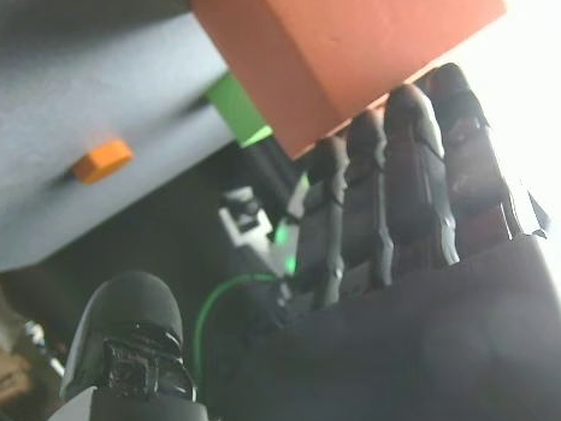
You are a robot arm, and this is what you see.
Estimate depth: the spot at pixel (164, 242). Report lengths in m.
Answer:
about 0.794 metres
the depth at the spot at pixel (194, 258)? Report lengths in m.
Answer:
about 0.791 metres
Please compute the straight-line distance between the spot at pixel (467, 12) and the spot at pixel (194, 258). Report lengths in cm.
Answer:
about 69.3 centimetres
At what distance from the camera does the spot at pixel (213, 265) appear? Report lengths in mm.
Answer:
about 790 millimetres
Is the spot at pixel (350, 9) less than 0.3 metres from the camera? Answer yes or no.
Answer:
yes
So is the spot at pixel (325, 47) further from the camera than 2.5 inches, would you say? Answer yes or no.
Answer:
yes
